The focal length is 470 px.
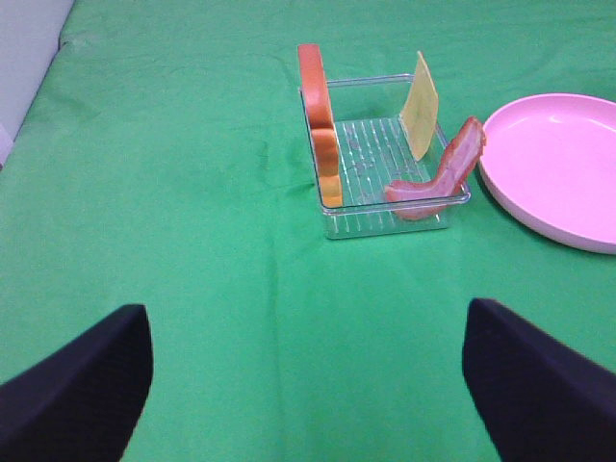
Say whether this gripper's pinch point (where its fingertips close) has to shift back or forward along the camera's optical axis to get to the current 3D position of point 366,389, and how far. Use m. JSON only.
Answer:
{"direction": "forward", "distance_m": 0.234}

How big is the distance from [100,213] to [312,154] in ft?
0.716

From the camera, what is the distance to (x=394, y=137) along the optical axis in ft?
1.764

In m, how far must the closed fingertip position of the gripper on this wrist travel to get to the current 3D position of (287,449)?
0.248

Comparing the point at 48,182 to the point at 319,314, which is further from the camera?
the point at 48,182

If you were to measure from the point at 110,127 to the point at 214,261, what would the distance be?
23.7 cm

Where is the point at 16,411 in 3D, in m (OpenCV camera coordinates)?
(-0.043, 0.030, 0.072)

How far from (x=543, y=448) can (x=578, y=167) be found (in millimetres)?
478

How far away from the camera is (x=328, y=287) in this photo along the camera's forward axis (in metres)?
0.412

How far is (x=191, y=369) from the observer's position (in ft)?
1.203

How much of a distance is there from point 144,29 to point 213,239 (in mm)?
410

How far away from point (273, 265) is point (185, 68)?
1.111 ft

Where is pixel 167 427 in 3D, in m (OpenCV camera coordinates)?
(-0.098, 0.154, 0.339)

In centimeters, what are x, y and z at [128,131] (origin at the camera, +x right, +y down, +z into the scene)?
(-20.4, -9.0, 55.0)

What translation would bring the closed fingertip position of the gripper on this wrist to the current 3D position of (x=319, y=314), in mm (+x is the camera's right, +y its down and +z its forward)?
(11, 55, 274)

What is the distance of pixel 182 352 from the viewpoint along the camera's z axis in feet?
1.230

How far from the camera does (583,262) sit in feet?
1.397

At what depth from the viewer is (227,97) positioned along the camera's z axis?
1.936 feet

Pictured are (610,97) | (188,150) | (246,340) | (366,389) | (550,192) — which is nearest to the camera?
(366,389)

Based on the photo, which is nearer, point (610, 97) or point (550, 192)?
point (550, 192)

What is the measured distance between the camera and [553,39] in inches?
26.17

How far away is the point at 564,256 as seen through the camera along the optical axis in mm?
430

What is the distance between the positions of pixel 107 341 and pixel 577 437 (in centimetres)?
8.6

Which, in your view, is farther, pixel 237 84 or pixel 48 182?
pixel 237 84

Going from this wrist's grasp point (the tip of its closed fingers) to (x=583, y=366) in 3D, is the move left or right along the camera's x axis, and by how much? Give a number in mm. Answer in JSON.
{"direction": "right", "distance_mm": 50}

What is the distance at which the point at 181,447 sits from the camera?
0.331 m

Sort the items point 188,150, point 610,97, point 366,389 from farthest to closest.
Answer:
point 610,97
point 188,150
point 366,389
